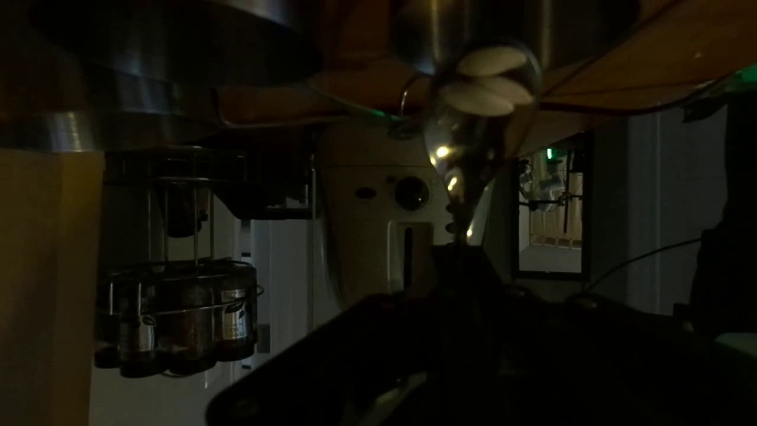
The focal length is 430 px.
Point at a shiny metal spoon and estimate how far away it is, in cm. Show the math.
Pixel: (482, 104)
Edge pixels: (424, 112), (514, 156)
Span in pixels = √((514 − 424)² + (156 − 112)²) = 100 px
Physical span ≈ 3.2 cm
Depth = focal length × physical span ÷ span in pixels = 430 × 3.2 ÷ 100 = 13.8 cm
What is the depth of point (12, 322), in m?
0.25
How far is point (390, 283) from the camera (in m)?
0.34
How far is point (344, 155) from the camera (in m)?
0.33
